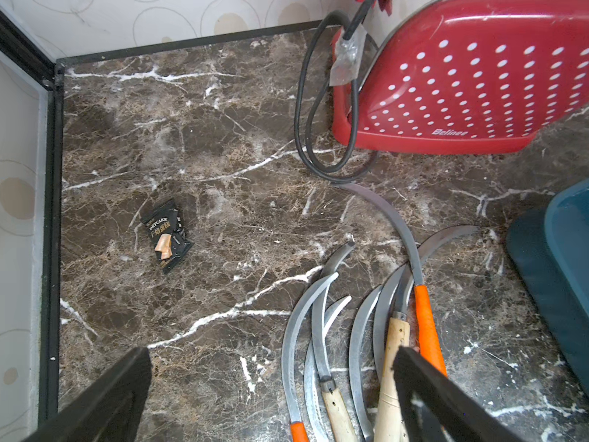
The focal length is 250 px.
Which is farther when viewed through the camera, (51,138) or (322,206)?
(51,138)

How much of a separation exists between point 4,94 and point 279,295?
1.615 ft

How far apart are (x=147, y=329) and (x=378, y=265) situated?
0.31 m

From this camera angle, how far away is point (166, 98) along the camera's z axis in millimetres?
368

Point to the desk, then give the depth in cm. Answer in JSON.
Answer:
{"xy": [209, 152], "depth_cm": 35.4}

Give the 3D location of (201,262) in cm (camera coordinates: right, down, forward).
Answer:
(-12.5, 5.2, 32.0)

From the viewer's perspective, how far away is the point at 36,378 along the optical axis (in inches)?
12.13

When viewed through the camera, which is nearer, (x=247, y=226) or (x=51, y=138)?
(x=247, y=226)

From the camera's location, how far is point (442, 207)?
1.208ft

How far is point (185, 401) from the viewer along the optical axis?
284 mm

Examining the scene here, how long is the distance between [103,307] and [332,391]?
298mm

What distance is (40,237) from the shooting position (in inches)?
13.67

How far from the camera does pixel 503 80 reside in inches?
9.97

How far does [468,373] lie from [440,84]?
0.32 metres

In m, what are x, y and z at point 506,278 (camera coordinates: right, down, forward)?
(0.278, 0.071, 0.354)

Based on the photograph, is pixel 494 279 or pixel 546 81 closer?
pixel 546 81

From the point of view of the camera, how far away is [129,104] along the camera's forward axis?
1.184 ft

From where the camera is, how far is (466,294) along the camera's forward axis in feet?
1.13
